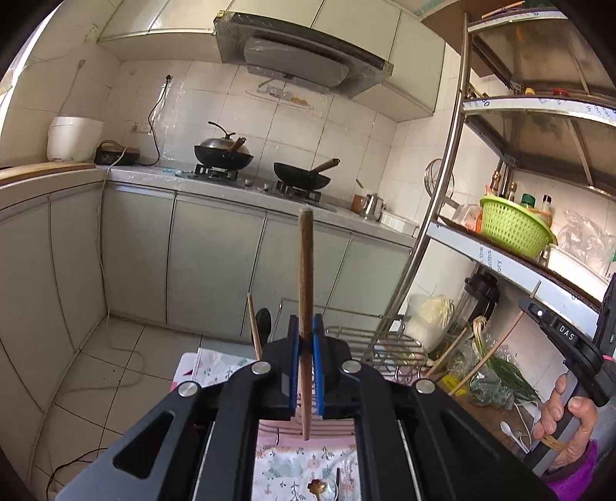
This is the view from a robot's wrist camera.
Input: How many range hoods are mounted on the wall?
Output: One range hood
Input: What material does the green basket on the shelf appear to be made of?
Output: Plastic
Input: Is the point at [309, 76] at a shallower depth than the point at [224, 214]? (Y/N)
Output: N.
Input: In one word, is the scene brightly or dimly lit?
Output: Brightly
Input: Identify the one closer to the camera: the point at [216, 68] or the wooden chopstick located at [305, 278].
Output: The wooden chopstick located at [305, 278].
